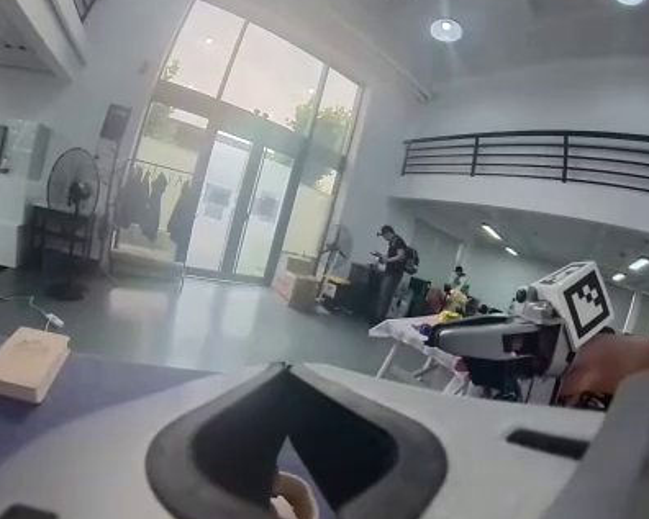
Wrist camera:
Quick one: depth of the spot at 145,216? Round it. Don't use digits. nine feet
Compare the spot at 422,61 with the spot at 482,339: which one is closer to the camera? the spot at 482,339
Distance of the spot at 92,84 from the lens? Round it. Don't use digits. six feet
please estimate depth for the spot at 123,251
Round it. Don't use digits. nine feet
